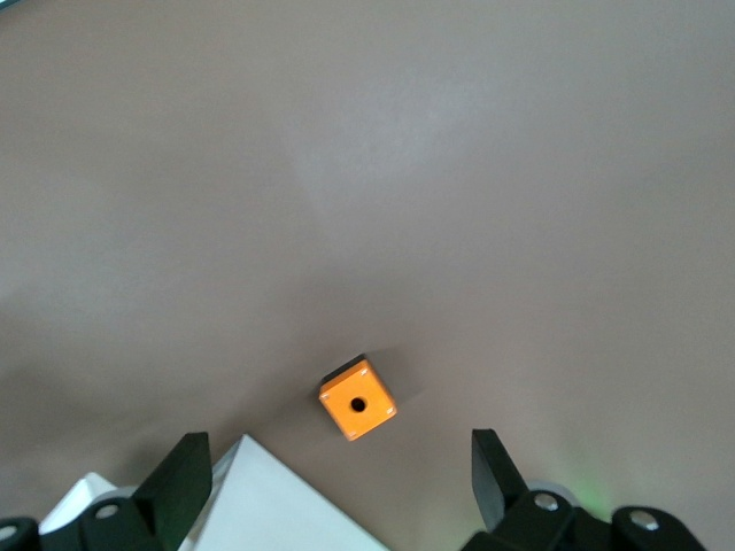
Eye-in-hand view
How far is the surface at (194, 22) located from the surface at (402, 356)?
(a) 103.6 centimeters
(b) 51.8 centimeters
b
So how far away from us is the surface at (441, 46) in this picture?
(a) 18.9 centimeters
(b) 57.2 centimeters
(c) 32.8 centimeters
(d) 99.6 centimeters
b
Measure the surface at (446, 382) to the surface at (694, 341), straight line.
(a) 17.0 centimeters
(b) 7.7 centimeters
(c) 37.4 centimeters
c
How far is it from the surface at (272, 209) over to the surface at (441, 46)?
(a) 17.7 centimeters
(b) 30.6 centimeters
(c) 10.3 centimeters
(d) 52.8 centimeters
b
